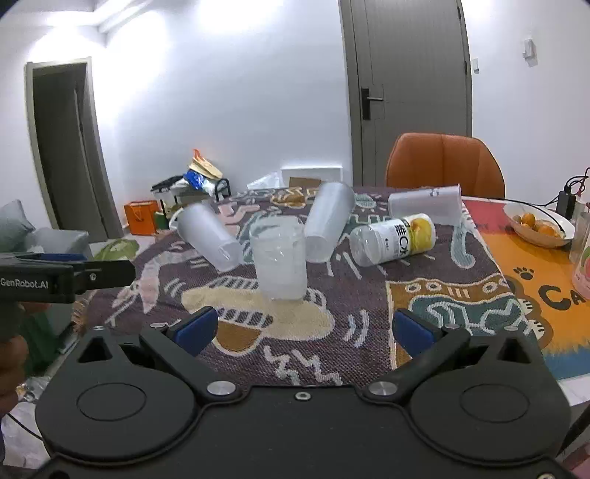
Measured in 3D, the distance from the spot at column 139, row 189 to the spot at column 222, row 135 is 118 centimetres.
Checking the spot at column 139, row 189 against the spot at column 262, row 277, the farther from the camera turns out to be the spot at column 139, row 189.
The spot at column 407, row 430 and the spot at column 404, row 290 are 33 centimetres apart.
